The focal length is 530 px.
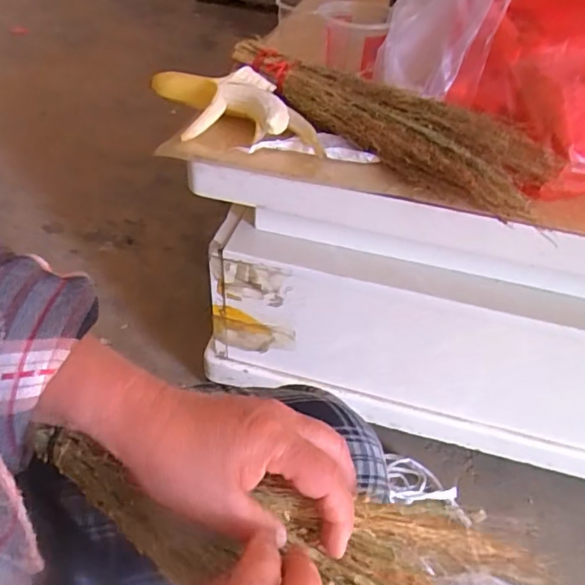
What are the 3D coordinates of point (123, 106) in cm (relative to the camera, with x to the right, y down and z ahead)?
(-49.8, -54.9, 156.5)

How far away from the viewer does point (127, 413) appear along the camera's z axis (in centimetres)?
25.6

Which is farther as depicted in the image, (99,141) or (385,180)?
(99,141)

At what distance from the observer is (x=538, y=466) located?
721mm

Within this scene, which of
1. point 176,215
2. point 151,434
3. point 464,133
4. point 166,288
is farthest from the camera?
point 176,215

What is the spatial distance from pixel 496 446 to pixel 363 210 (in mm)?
404

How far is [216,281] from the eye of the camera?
66.4cm

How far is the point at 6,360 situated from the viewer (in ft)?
0.86

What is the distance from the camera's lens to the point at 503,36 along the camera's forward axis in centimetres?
46.5

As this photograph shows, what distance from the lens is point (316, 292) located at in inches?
24.62

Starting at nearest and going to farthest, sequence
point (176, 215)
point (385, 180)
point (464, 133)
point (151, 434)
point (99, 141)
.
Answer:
point (151, 434) < point (464, 133) < point (385, 180) < point (176, 215) < point (99, 141)

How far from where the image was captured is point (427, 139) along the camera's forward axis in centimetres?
44.8

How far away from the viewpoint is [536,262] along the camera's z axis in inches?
20.36

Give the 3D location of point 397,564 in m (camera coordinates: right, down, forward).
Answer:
(0.053, 0.137, 0.269)

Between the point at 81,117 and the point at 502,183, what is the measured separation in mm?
1402

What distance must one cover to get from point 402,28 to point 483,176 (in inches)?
7.54

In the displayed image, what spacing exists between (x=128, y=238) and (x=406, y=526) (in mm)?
965

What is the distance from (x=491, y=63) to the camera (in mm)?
469

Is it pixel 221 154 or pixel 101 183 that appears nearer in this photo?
pixel 221 154

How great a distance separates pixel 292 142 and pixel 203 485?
14.01 inches

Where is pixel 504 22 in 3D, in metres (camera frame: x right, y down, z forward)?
(0.187, -0.239, 0.470)

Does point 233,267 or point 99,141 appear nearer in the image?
point 233,267

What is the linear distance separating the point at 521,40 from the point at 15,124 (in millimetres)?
1488
